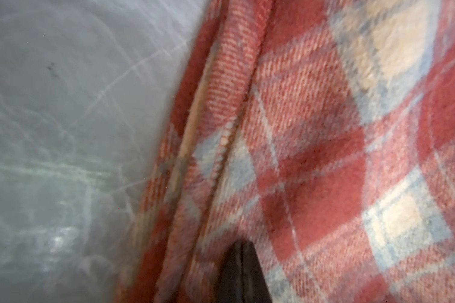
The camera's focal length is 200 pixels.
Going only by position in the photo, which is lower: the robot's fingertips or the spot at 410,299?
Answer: The spot at 410,299.
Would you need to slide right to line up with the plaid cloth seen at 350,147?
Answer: Yes.
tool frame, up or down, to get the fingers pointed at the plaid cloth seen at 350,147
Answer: Up.
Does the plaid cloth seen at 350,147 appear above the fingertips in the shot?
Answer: Yes.
